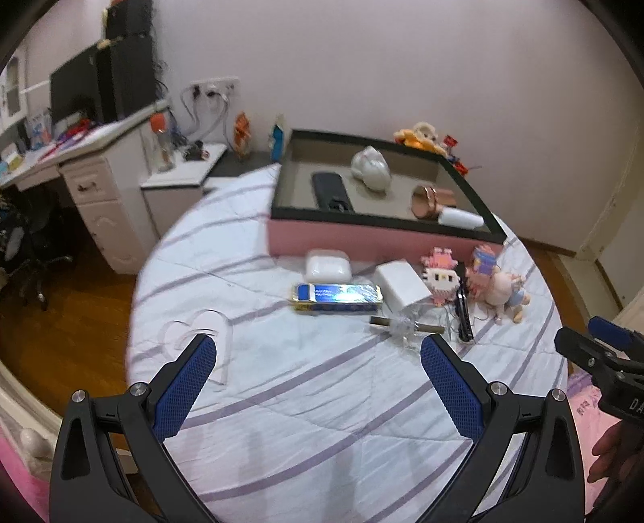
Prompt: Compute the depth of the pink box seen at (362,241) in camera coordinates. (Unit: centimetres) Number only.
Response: 24.4

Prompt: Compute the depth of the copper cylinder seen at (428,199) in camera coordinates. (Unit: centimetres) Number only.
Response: 29.5

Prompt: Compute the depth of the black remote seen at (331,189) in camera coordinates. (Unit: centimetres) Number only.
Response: 32.4

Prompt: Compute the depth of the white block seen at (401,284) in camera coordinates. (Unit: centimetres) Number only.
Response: 22.4

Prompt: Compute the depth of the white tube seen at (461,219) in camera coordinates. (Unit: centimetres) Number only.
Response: 25.9

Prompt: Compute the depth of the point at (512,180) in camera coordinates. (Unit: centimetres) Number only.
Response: 119.7

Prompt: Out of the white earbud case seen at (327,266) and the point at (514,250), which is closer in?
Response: white earbud case seen at (327,266)

